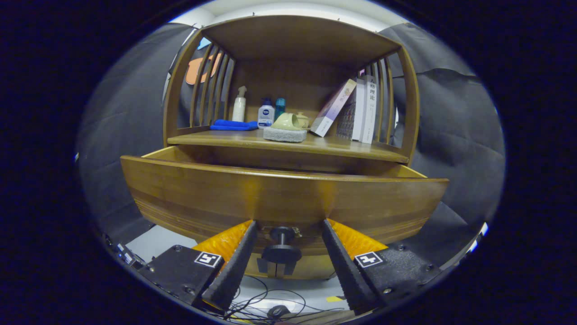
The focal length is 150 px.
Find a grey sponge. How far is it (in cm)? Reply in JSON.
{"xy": [287, 136], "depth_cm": 24.3}
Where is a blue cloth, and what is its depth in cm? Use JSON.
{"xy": [223, 125], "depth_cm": 41.9}
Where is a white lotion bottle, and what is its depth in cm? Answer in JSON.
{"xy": [241, 100], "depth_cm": 48.7}
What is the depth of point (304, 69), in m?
0.484
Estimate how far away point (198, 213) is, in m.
0.142
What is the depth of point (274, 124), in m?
0.252
